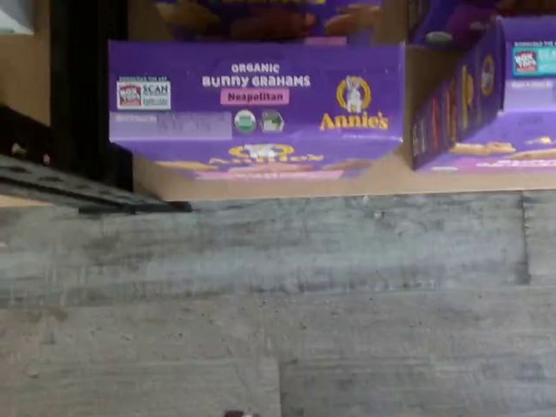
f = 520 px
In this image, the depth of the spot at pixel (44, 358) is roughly 0.51 m.
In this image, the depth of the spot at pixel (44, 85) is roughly 0.46 m.
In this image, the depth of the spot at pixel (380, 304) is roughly 0.50 m.
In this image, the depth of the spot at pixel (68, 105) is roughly 0.39 m.
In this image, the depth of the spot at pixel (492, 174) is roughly 0.43 m.
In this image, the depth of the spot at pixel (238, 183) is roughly 0.44 m.
